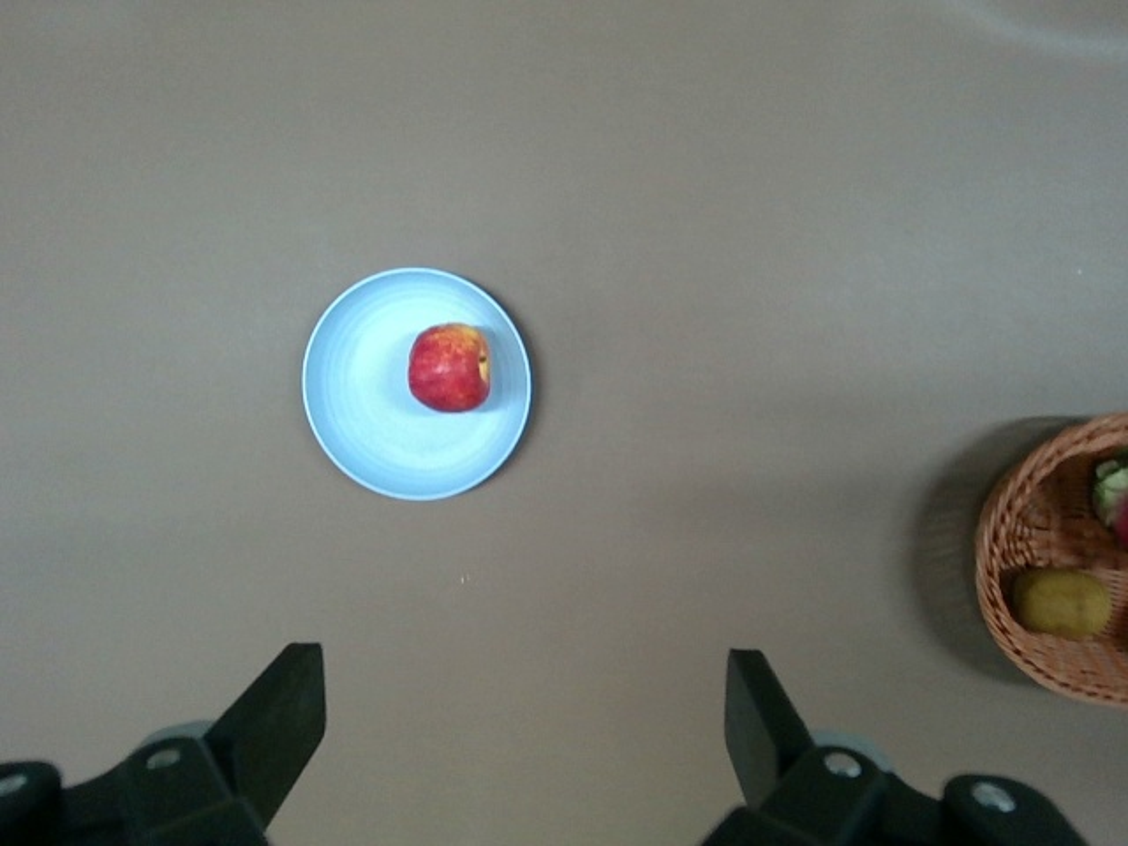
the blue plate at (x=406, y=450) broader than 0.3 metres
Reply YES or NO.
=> NO
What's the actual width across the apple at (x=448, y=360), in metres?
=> roughly 0.064 metres
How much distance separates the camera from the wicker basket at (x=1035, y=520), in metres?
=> roughly 0.584 metres
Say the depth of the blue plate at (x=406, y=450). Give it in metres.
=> roughly 0.612 metres
